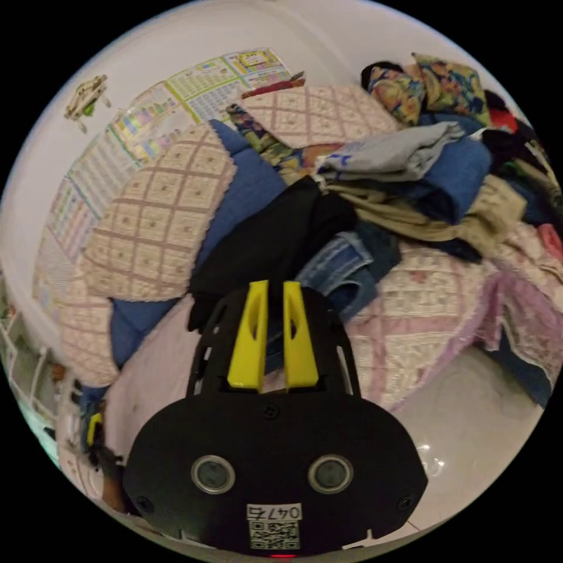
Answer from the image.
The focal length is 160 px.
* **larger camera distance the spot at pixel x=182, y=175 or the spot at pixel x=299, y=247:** the spot at pixel x=182, y=175
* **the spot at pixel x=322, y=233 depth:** 0.220 metres
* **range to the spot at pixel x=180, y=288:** 0.591 metres
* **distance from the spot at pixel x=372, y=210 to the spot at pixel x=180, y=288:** 0.683 metres
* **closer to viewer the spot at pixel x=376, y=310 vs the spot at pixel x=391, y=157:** the spot at pixel x=391, y=157
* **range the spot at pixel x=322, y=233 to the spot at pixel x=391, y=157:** 0.142 metres
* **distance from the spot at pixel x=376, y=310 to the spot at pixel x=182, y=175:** 0.762 metres
